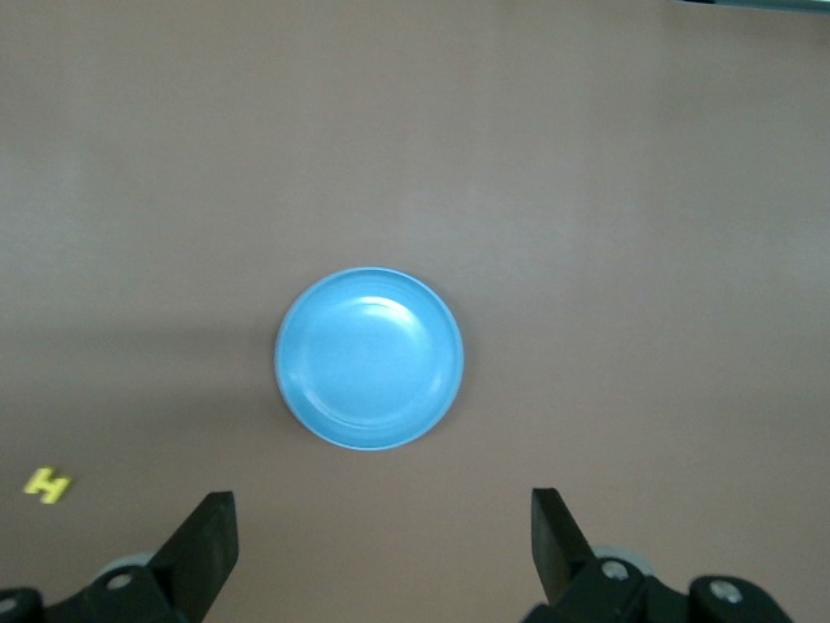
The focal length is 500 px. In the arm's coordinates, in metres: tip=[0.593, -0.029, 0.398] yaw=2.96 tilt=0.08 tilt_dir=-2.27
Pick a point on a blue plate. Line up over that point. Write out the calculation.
Blue plate: at (370, 351)
Going straight down, the gripper lands at: (391, 351)
Offset right in the picture ≈ -0.024 m
Offset up in the picture ≈ 0.001 m
Picture right, in the arm's axes = (cos(yaw), sin(yaw)) = (cos(2.96), sin(2.96)) = (-0.984, 0.181)
Picture up, in the arm's axes = (-sin(yaw), cos(yaw)) = (-0.181, -0.984)
Move = offset right × picture right + offset up × picture up = -0.024 × (-0.984, 0.181) + 0.001 × (-0.181, -0.984) = (0.023, -0.005) m
Target = tip + move = (0.593, -0.029) + (0.023, -0.005) = (0.616, -0.034) m
Distance to move = √(0.023² + (-0.005)²) = 0.024 m
Lined up to begin with (within 0.02 m)? 0.024 ≥ 0.02, so no
